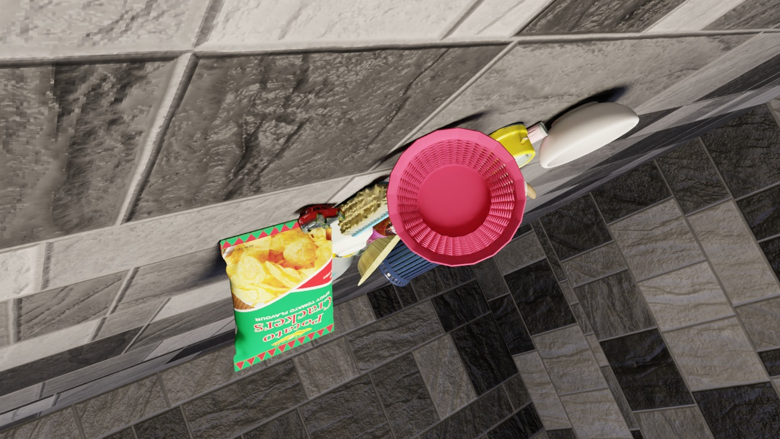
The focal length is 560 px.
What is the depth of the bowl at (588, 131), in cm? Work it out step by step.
Opposite edges: (538, 158), (635, 113)
Real span across the view ≈ 18.9 cm
Span in the image = √((635 − 538)² + (158 − 113)²) = 107 px
Distance from the camera = focal length × real span ÷ span in the image = 560 × 18.9 ÷ 107 = 98.9 cm
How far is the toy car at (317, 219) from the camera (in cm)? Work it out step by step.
Opposite edges: (297, 221), (340, 210)
Real span across the view ≈ 7.1 cm
Span in the image = √((340 − 297)² + (221 − 210)²) = 44 px
Distance from the camera = focal length × real span ÷ span in the image = 560 × 7.1 ÷ 44 = 90.4 cm
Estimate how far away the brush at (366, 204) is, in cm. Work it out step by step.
Opposite edges: (386, 180), (342, 233)
Real span across the view ≈ 11.3 cm
Span in the image = √((386 − 342)² + (233 − 180)²) = 69 px
Distance from the camera = focal length × real span ÷ span in the image = 560 × 11.3 ÷ 69 = 91.7 cm
